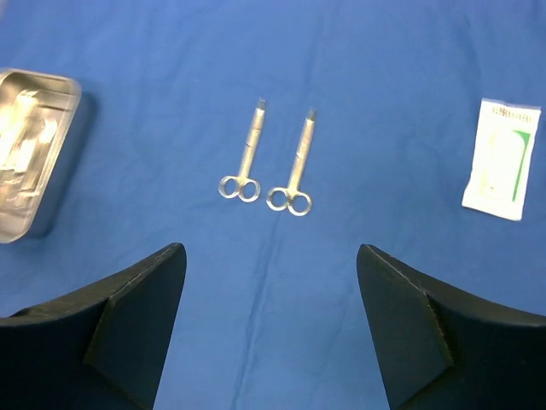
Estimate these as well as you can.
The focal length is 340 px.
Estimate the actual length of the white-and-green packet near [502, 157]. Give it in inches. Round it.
Estimated 5 in.

